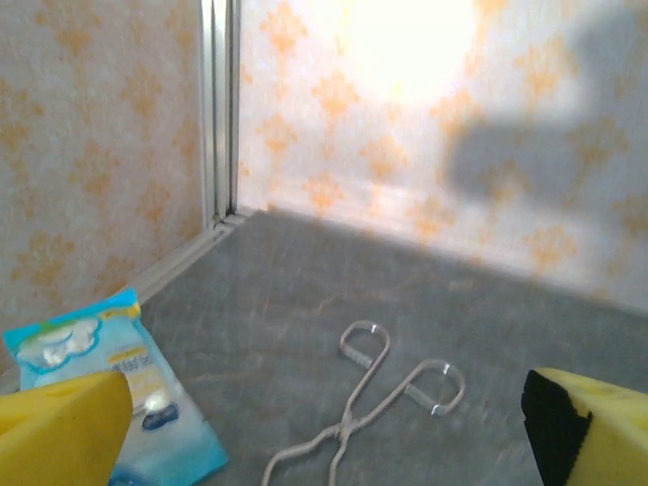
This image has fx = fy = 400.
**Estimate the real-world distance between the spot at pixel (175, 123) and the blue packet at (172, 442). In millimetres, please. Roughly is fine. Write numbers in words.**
three hundred fifty millimetres

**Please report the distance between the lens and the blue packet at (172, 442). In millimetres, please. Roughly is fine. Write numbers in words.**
two hundred thirty-eight millimetres

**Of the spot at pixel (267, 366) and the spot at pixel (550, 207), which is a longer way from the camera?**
the spot at pixel (550, 207)

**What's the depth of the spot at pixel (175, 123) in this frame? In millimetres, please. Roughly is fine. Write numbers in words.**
four hundred fifty-nine millimetres

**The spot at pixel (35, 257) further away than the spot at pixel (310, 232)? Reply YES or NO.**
NO

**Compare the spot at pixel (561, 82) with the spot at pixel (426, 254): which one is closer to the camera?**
the spot at pixel (561, 82)

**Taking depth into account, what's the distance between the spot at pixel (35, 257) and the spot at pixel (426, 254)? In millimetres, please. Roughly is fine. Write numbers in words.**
four hundred four millimetres

